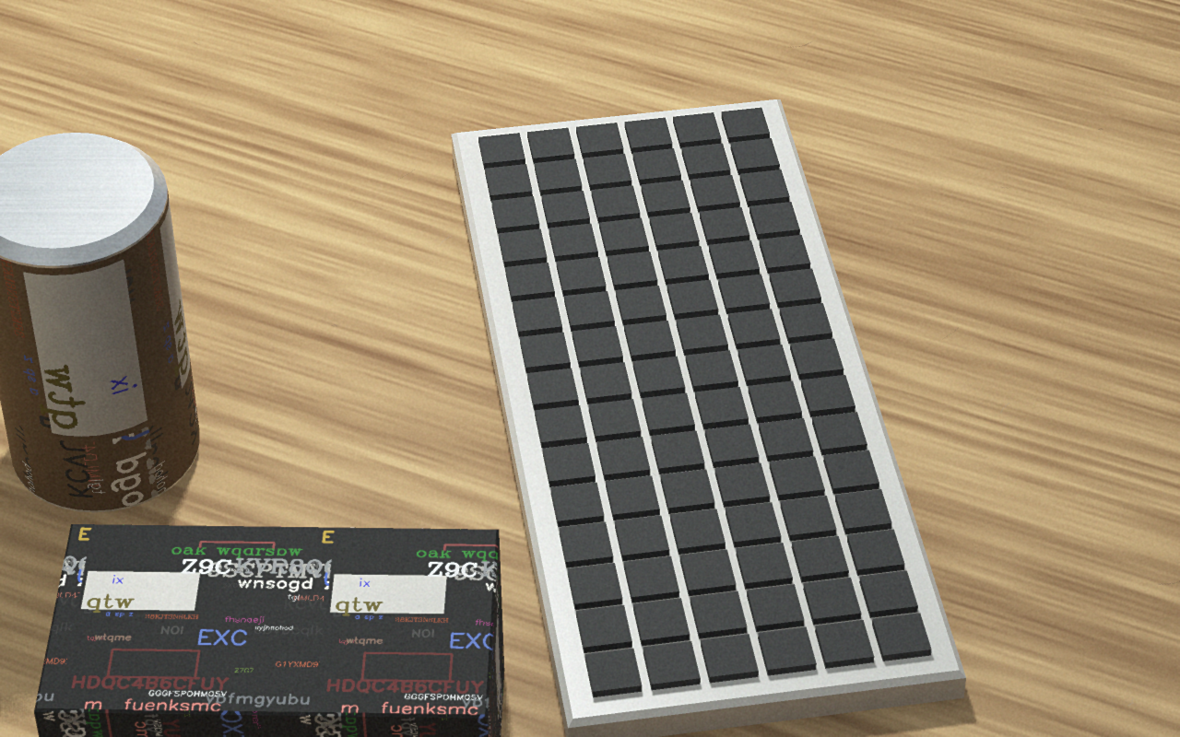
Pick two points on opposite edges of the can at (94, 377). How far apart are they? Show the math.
True span ≈ 13.2 cm
Edge pixels: (62, 134), (112, 510)
Span in the image = sqrt((112 - 62)^2 + (510 - 134)^2) = 379 px
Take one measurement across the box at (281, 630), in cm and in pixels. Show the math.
True span ≈ 13.8 cm
Edge pixels: (50, 630), (502, 630)
Span in the image = 502 - 50 = 452 px
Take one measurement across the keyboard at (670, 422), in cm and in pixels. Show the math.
True span ≈ 13.1 cm
Edge pixels: (510, 454), (871, 383)
Span in the image = sqrt((871 - 510)^2 + (454 - 383)^2) = 368 px
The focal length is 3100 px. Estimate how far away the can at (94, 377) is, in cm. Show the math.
Distance from the camera = focal length * true span / span in the image = 3100 * 13.2 / 379 = 108.0 cm
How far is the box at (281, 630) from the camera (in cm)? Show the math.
Distance from the camera = focal length * true span / span in the image = 3100 * 13.8 / 452 = 94.6 cm
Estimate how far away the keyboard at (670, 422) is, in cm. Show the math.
Distance from the camera = focal length * true span / span in the image = 3100 * 13.1 / 368 = 110.4 cm
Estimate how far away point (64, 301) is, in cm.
100.0
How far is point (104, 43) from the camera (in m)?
1.264
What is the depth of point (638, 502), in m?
1.052
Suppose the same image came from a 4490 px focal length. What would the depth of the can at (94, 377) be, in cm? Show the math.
Distance from the camera = focal length * true span / span in the image = 4490 * 13.2 / 379 = 156.4 cm
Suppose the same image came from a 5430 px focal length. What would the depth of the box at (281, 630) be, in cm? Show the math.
Distance from the camera = focal length * true span / span in the image = 5430 * 13.8 / 452 = 165.8 cm
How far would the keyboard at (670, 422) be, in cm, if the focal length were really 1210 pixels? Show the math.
Distance from the camera = focal length * true span / span in the image = 1210 * 13.1 / 368 = 43.1 cm
